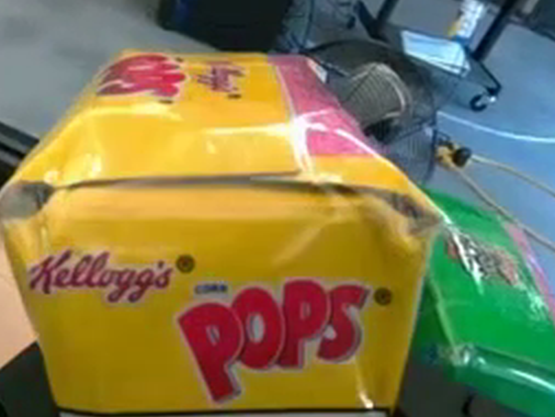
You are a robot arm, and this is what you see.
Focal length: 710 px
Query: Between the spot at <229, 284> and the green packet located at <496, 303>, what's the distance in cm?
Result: About 12cm
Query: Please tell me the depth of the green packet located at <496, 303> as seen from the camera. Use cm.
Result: About 18cm
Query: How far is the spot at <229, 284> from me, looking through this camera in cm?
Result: About 7cm
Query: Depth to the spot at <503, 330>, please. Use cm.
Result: About 17cm
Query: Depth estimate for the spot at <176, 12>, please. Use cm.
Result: About 271cm
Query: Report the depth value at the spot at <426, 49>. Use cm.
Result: About 323cm
